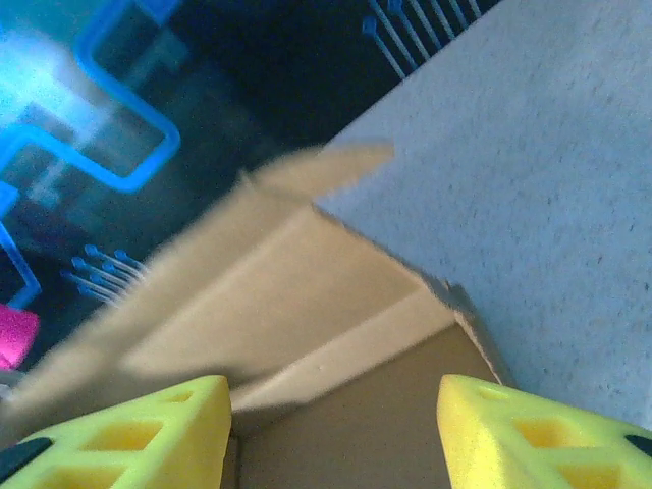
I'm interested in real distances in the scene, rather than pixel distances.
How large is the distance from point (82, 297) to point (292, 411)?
50.3 cm

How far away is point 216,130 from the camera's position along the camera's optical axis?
0.523m

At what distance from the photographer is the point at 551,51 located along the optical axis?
0.390m

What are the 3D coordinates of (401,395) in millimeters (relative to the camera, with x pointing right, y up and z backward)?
(61, -120, -324)

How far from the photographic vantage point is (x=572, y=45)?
0.378 meters

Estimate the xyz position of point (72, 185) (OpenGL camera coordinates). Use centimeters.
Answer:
(-34.8, 8.6, -53.9)

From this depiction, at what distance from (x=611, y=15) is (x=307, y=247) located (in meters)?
0.380

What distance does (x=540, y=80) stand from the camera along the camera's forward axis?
38.2cm

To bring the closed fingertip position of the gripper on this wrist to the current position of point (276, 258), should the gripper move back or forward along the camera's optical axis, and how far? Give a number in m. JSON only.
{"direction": "forward", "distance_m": 0.119}

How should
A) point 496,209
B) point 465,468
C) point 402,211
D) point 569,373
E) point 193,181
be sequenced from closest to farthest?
point 465,468
point 569,373
point 496,209
point 402,211
point 193,181

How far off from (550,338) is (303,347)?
0.591 ft

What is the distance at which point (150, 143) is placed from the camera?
1.700ft

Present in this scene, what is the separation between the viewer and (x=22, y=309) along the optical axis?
0.681 metres

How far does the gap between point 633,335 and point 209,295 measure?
0.260 m

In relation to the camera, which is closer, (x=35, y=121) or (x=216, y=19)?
(x=216, y=19)

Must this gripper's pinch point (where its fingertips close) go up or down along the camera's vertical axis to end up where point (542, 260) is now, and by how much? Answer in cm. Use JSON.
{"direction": "up", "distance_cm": 2.6}

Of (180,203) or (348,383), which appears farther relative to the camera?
(180,203)

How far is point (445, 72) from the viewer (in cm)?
47.6

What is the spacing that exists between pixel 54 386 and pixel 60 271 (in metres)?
0.474

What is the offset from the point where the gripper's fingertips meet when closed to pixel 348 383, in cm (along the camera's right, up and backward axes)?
(1.8, -8.8, -26.9)

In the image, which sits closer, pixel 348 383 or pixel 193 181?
pixel 348 383

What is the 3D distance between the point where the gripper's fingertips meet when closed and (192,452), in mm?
34

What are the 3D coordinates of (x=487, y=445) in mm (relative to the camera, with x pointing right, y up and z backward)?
(27, -33, -66)

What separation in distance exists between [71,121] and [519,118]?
0.505 m

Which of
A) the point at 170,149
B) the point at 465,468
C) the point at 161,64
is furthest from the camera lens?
the point at 170,149

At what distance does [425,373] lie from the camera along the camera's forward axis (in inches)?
12.64

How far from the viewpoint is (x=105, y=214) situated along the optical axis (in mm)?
580
